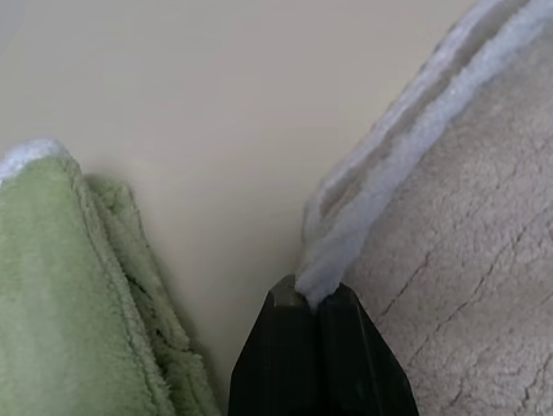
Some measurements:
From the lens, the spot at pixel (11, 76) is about 23.2 centimeters away.
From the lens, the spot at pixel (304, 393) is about 7.8 centimeters away.
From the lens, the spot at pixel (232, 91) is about 20.3 centimeters away.
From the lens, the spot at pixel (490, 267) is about 13.6 centimeters away.
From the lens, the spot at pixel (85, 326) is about 12.5 centimeters away.
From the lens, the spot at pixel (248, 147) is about 19.2 centimeters away.
